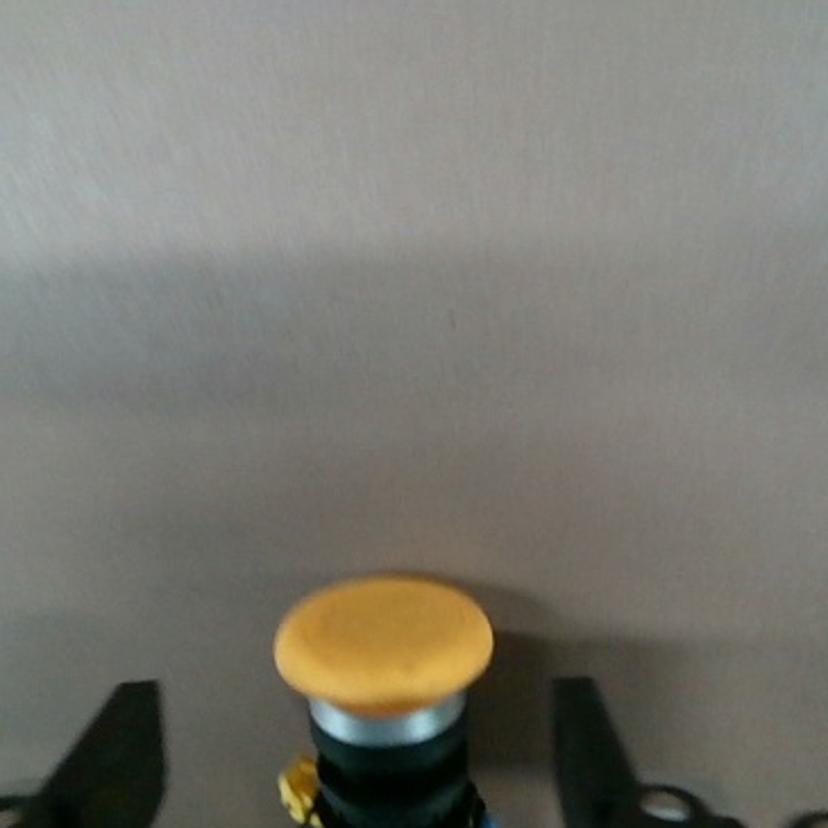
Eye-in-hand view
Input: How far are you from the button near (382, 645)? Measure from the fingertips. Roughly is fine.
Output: Distance is 20 millimetres.
